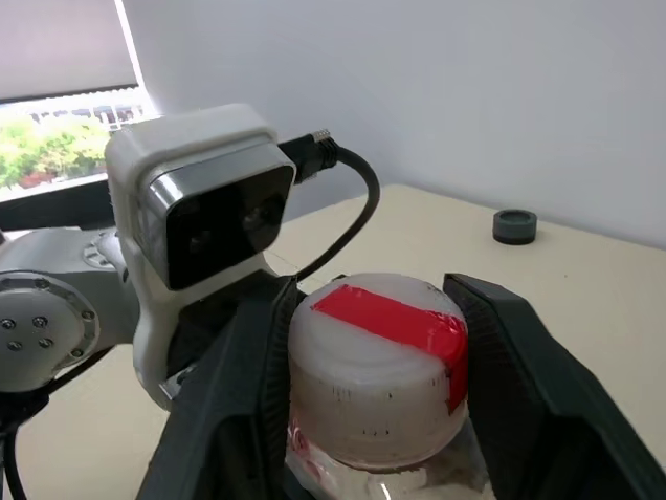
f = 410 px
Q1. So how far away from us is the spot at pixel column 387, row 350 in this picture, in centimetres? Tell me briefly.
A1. 7.7 cm.

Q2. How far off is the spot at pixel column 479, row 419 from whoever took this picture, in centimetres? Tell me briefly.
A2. Depth: 7.8 cm.

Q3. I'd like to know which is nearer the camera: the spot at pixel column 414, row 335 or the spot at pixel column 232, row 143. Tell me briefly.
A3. The nearer one is the spot at pixel column 414, row 335.

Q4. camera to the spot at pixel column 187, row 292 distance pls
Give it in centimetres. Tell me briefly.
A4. Roughly 15.1 cm.

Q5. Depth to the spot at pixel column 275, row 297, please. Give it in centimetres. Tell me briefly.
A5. Close to 8.2 cm.

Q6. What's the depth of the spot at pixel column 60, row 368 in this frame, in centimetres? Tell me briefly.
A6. Approximately 20.2 cm.

